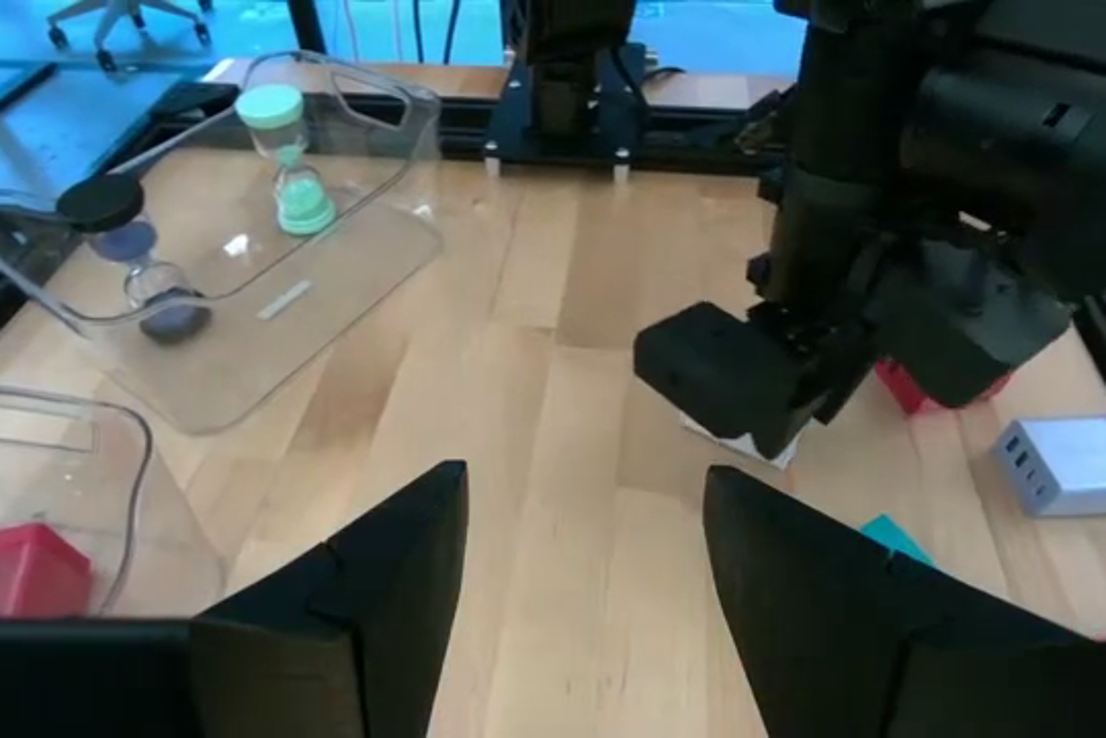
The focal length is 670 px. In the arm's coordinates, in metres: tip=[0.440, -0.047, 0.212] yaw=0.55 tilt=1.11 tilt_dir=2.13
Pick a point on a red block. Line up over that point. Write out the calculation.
Red block: pixel (31, 575)
Where the gripper would land: below the picture
Error right in the picture ≈ -0.227 m
Error up in the picture ≈ 0.071 m
Picture right, in the arm's axes = (cos(yaw), sin(yaw)) = (cos(0.55), sin(0.55)) = (0.853, 0.523)
Picture up, in the arm's axes = (-sin(yaw), cos(yaw)) = (-0.523, 0.853)
Move = error right × picture right + error up × picture up = -0.227 × (0.853, 0.523) + 0.071 × (-0.523, 0.853) = (-0.231, -0.058) m
Target = tip + move = (0.440, -0.047) + (-0.231, -0.058) = (0.209, -0.105) m
Length of the move = √((-0.231)² + (-0.058)²) = 0.238 m
Lined up before the move (within 0.02 m)? 0.238 ≥ 0.02, so no
